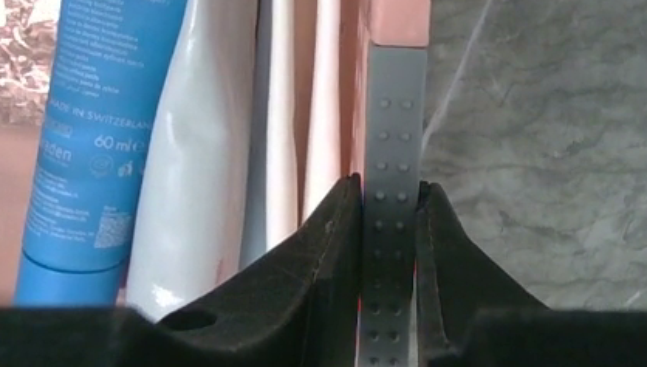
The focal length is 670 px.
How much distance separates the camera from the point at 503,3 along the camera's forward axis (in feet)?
0.654

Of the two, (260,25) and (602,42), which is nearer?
(260,25)

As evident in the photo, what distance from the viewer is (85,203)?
0.199 m

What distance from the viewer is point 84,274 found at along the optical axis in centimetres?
20.7

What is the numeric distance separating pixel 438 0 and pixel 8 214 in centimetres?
15.6

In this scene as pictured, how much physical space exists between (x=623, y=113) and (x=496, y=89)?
0.142 ft

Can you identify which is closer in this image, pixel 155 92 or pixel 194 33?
pixel 194 33

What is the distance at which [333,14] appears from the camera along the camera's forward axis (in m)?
0.177

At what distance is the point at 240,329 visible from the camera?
0.240ft

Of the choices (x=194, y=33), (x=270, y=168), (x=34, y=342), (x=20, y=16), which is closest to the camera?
(x=34, y=342)

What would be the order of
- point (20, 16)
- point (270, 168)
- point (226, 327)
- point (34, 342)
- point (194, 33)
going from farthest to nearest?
point (20, 16) > point (270, 168) > point (194, 33) > point (226, 327) > point (34, 342)

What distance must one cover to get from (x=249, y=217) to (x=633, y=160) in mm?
126

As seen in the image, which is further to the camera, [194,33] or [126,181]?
[126,181]

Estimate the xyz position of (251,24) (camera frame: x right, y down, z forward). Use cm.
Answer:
(-1.8, -4.2, 17.5)

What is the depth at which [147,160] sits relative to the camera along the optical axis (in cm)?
19.2

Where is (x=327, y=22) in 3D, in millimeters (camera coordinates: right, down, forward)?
(1, -43, 178)

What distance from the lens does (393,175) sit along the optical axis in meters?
0.132

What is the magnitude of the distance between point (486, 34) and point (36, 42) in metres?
0.139

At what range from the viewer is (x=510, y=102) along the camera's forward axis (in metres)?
0.210

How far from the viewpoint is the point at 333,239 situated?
10.8 centimetres

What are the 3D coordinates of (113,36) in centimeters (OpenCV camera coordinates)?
(-5.6, -4.0, 18.6)
